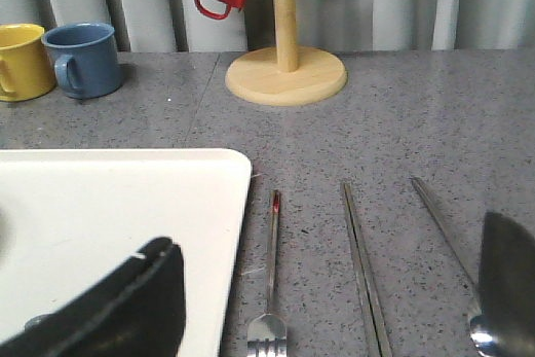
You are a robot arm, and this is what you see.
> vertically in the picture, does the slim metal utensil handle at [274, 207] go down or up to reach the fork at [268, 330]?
down
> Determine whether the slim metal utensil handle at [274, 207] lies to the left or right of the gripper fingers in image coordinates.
left
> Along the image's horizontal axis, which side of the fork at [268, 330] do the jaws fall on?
right
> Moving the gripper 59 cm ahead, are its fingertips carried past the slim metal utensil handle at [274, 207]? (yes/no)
yes
